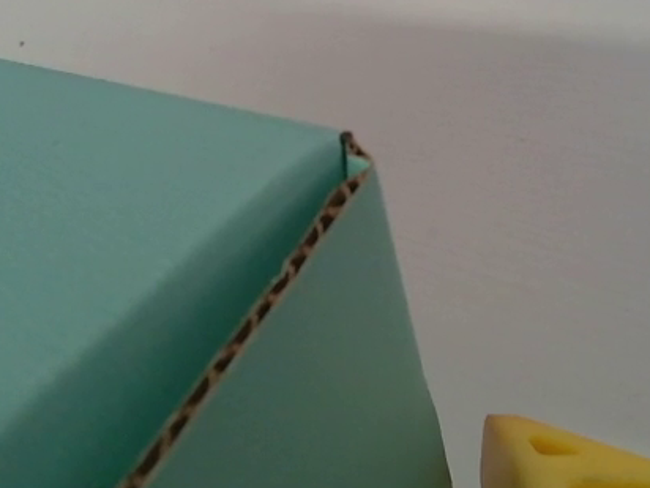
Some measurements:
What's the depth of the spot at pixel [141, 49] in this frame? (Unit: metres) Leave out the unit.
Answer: 0.393
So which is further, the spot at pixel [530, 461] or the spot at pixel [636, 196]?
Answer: spot at pixel [636, 196]
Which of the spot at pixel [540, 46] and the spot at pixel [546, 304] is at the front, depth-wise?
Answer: spot at pixel [546, 304]
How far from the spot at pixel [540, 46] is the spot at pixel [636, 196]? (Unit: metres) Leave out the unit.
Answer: 0.083
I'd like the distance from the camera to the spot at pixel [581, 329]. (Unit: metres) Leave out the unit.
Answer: 0.206
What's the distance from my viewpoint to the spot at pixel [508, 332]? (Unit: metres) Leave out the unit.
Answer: 0.218
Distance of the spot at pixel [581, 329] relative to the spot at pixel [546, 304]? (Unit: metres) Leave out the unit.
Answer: 0.015
